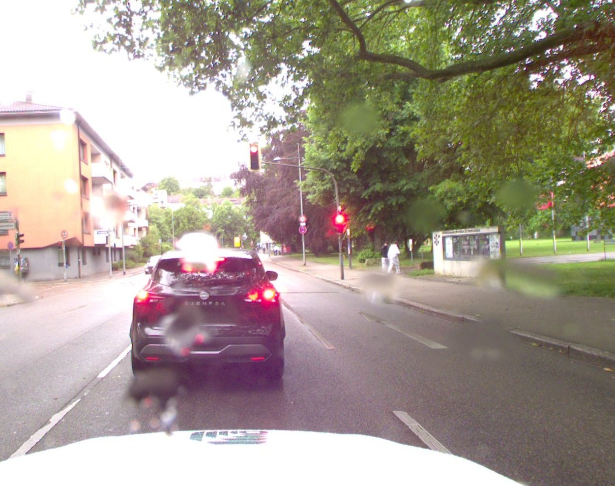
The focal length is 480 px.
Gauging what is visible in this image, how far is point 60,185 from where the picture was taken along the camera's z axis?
3128 centimetres

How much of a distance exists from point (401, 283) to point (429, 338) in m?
10.5

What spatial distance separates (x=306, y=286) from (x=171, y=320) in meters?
15.7

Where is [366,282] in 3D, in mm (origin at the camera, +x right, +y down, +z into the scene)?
(2291, 1662, 20929)

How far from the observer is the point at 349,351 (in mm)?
7492

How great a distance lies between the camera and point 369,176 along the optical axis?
34857 mm

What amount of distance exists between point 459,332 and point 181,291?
19.9 ft

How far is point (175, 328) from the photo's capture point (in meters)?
5.06

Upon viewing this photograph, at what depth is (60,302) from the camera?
51.9 ft

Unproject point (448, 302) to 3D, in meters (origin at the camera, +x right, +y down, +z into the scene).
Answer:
(3.37, 1.49, 12.86)

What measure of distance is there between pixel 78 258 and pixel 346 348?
101ft

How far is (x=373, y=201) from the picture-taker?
34.7 meters

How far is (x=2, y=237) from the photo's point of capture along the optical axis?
3032 cm

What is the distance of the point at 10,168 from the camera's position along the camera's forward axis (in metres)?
30.5

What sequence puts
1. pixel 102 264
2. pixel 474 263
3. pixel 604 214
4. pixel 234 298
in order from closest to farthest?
1. pixel 234 298
2. pixel 474 263
3. pixel 604 214
4. pixel 102 264

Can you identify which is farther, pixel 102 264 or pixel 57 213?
pixel 102 264

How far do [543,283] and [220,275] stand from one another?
454 inches

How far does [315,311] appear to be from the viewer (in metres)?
12.2

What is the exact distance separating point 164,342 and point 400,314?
306 inches

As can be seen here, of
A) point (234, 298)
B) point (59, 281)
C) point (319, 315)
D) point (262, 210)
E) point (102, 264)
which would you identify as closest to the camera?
point (234, 298)

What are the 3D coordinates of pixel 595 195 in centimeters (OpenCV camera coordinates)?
(1144, -190, 2207)

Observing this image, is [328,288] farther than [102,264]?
No

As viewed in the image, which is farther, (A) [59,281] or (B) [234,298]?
(A) [59,281]
